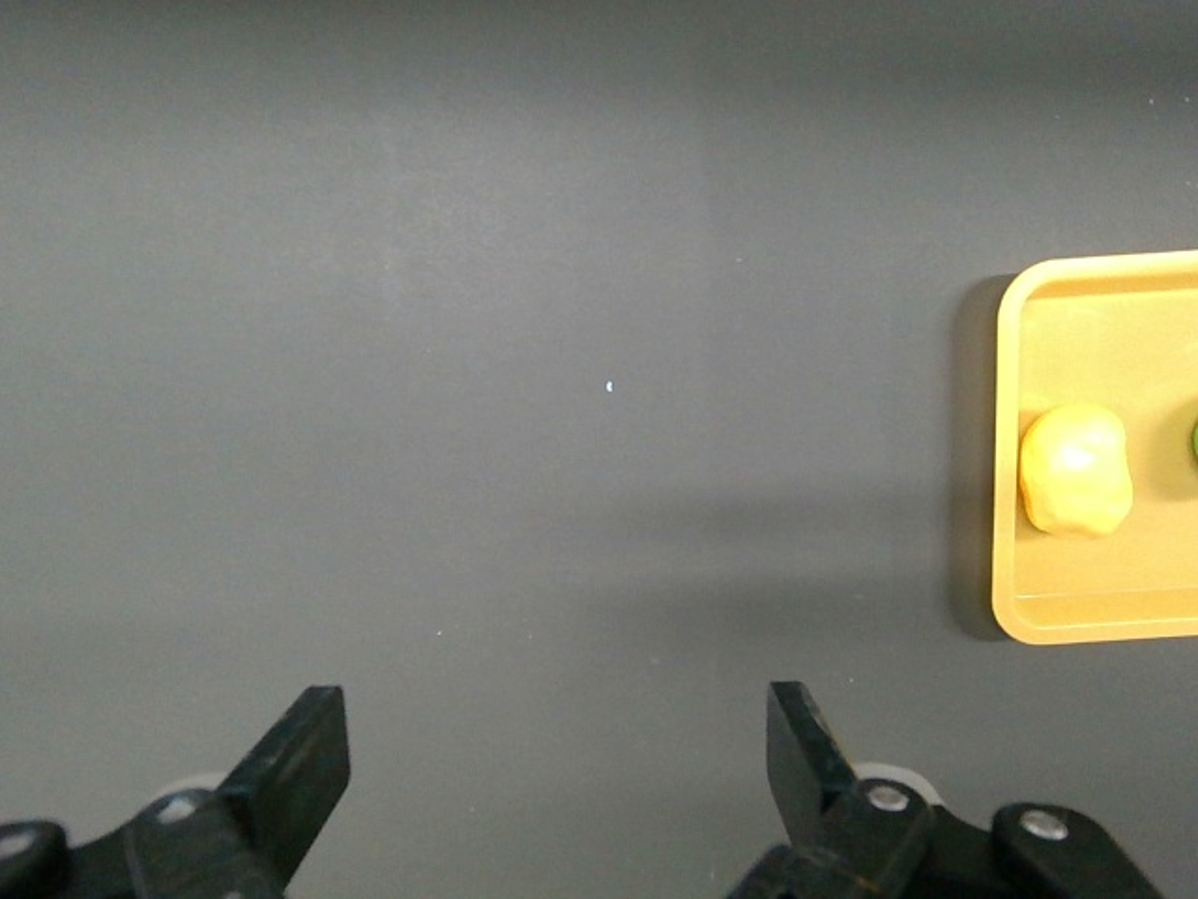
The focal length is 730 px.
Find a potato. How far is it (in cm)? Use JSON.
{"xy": [1073, 471], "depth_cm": 46.2}
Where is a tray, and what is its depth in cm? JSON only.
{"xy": [1105, 609], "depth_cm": 51.8}
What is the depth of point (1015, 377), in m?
0.48
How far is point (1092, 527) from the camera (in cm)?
47.1
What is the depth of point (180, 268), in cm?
49.5
